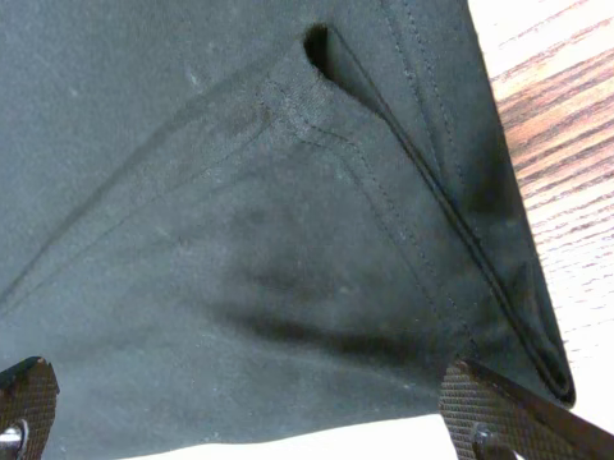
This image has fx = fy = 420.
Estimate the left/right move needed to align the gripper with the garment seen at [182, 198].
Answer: Roughly 27 mm to the left.
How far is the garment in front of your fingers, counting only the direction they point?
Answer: 88 mm forward.
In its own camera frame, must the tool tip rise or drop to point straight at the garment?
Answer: Up in the wrist-cam view.
